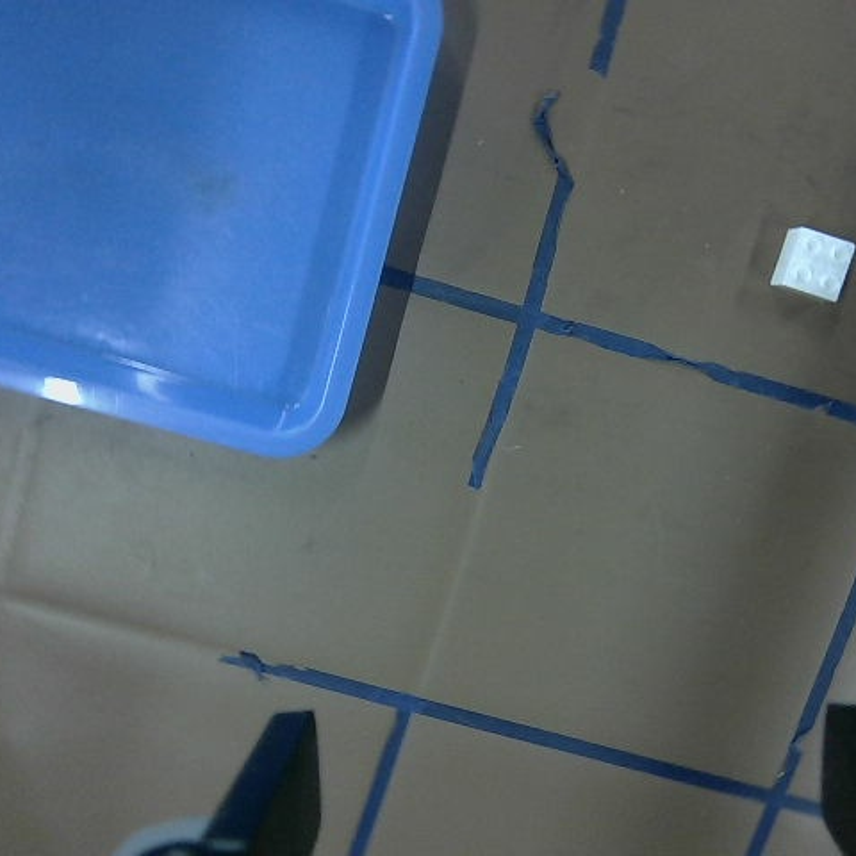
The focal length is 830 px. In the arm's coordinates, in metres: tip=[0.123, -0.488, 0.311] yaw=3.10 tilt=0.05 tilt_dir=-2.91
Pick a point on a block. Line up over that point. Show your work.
Block: pixel (815, 259)
Where the gripper would land: (502, 475)
Offset right in the picture ≈ 0.168 m
Offset up in the picture ≈ 0.115 m
Picture right, in the arm's axes = (cos(yaw), sin(yaw)) = (cos(3.10), sin(3.10)) = (-0.999, 0.042)
Picture up, in the arm's axes = (-sin(yaw), cos(yaw)) = (-0.042, -0.999)
Move = offset right × picture right + offset up × picture up = 0.168 × (-0.999, 0.042) + 0.115 × (-0.042, -0.999) = (-0.173, -0.108) m
Target = tip + move = (0.123, -0.488) + (-0.173, -0.108) = (-0.050, -0.596) m
Length of the move = √((-0.173)² + (-0.108)²) = 0.204 m
Already lined up (within 0.02 m)? 0.204 ≥ 0.02, so no
